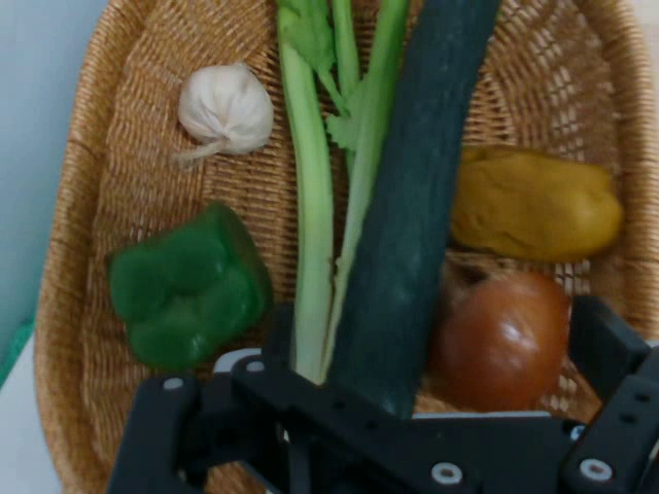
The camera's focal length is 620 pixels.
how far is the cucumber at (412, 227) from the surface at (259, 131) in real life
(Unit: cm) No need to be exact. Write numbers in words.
Eleven centimetres
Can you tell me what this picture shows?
A woven basket holds several vegetables, including garlic, celery and a green pepper, with a black gripper reaching in at the bottom.
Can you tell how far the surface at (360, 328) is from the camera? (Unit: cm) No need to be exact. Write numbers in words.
Twenty-five centimetres
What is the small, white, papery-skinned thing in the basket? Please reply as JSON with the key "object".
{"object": "garlic bulb"}
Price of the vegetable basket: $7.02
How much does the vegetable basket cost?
$7.02
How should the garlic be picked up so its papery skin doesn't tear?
Gently, with a light grip
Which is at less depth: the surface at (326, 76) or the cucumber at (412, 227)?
The cucumber at (412, 227)
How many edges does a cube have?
12 edges
